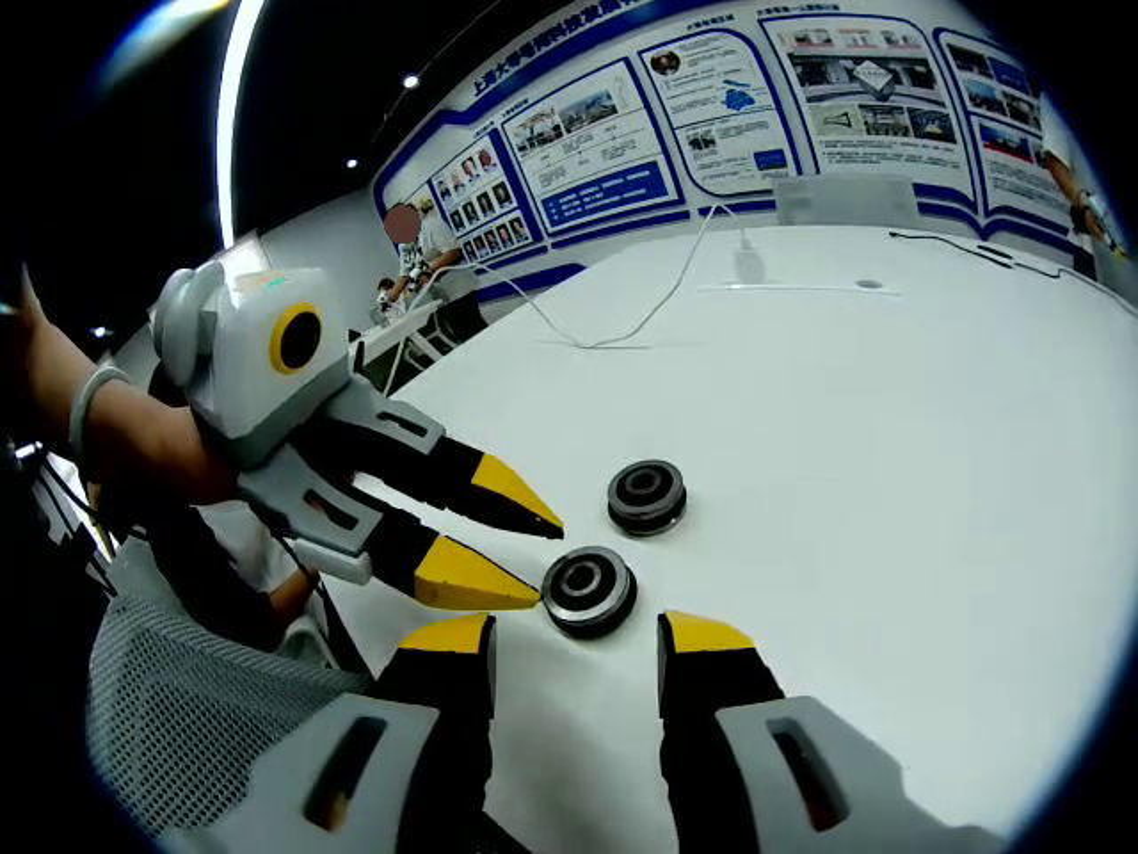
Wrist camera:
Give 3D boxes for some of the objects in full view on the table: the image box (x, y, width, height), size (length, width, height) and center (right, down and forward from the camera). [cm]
black metal bearing: [608, 459, 78, 78], [4.0, 3.9, 2.1], [4.4, 3.9, 20.1] cm

